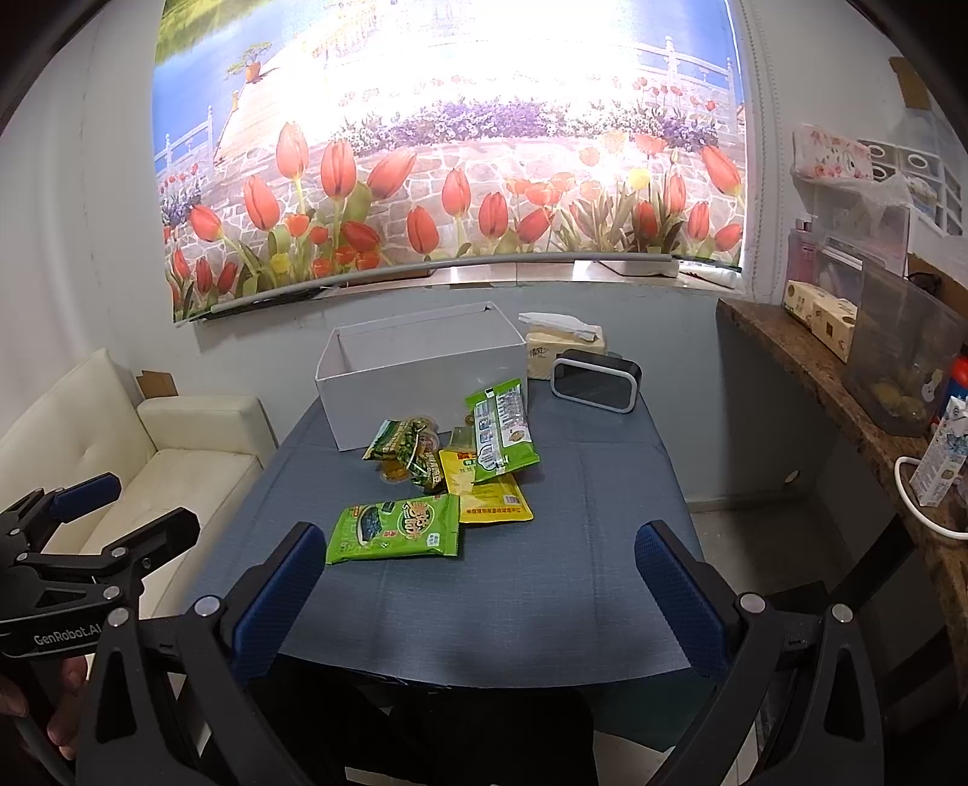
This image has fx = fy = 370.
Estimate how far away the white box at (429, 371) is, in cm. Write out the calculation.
True size ≈ 28.1 cm
Edge pixels: (319, 393), (526, 353)
Apparent size = √((526 - 319)² + (393 - 353)²) = 211 px
Distance = focal length × true size / apparent size = 370 × 28.1 / 211 = 49.3 cm
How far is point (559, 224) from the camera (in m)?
0.663
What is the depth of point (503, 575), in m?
0.340
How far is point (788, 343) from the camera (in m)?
0.481
